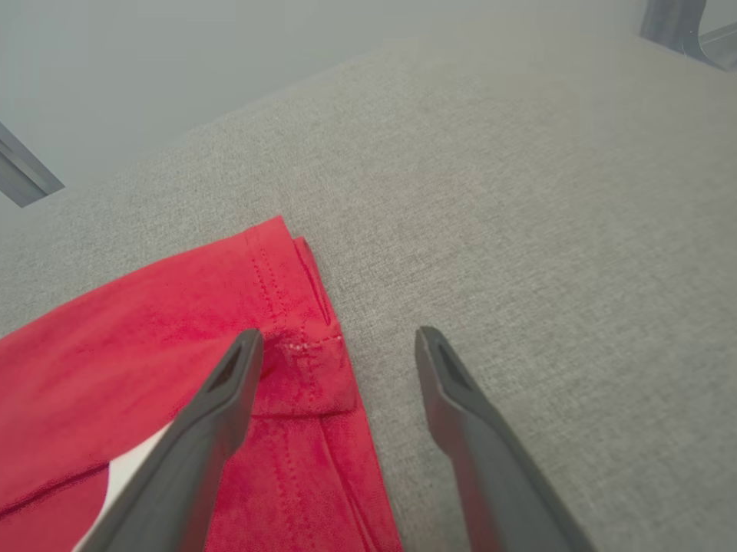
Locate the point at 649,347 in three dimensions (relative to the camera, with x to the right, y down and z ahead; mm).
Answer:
(83, 21, 118)

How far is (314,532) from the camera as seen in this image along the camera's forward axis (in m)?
0.098

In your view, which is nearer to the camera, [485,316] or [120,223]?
[485,316]

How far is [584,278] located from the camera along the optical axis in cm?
13.5

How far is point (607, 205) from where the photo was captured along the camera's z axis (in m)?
0.154

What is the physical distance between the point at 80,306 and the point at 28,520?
7.6 cm

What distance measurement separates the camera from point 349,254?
0.159 metres

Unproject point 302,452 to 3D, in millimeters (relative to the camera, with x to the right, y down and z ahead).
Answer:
(-19, 52, 109)

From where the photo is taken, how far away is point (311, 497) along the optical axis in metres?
0.103

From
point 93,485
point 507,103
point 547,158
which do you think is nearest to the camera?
point 93,485

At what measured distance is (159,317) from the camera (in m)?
0.135

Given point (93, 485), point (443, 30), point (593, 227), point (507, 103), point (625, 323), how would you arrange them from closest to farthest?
point (93, 485) < point (625, 323) < point (593, 227) < point (507, 103) < point (443, 30)

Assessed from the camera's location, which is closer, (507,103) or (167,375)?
(167,375)

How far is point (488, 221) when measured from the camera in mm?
158

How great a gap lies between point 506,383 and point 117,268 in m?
0.186

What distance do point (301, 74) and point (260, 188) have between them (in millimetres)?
415

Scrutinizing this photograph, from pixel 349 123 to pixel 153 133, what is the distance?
43.9 centimetres

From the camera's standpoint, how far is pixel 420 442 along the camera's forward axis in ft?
0.361

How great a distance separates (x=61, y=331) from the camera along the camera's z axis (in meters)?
0.137

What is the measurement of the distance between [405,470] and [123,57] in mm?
572

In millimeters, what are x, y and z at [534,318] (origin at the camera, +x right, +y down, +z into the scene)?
(54, 14, 129)

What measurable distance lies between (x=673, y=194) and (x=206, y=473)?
7.20 inches
